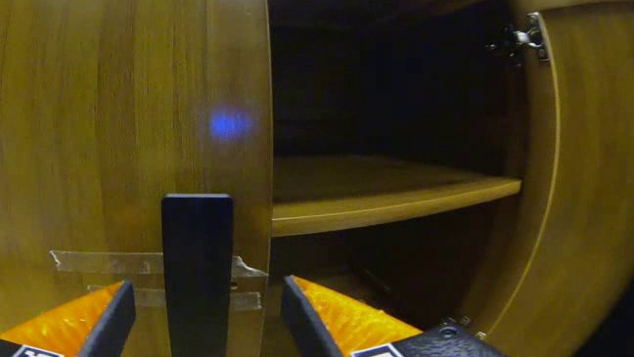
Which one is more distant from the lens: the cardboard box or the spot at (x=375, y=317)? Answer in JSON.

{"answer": null}

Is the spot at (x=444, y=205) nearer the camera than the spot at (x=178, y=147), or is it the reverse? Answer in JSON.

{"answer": "spot at (x=178, y=147)"}

